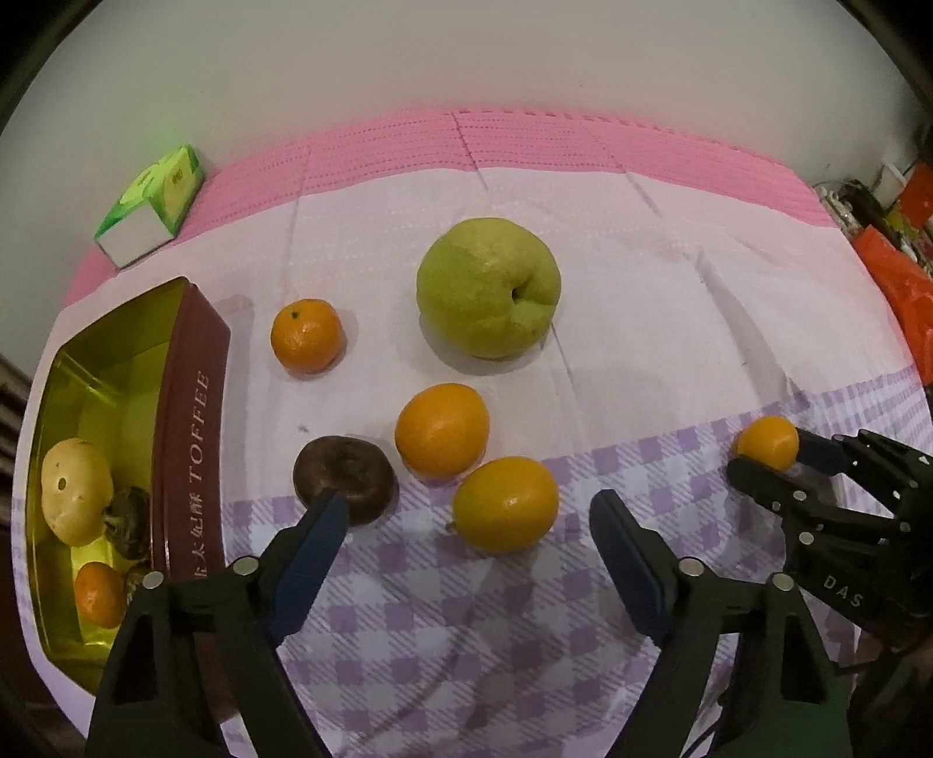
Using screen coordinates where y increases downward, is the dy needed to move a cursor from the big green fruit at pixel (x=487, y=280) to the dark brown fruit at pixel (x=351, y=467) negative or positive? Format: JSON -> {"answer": "positive"}
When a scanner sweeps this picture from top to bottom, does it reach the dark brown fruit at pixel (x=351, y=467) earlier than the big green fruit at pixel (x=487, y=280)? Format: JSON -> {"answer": "no"}
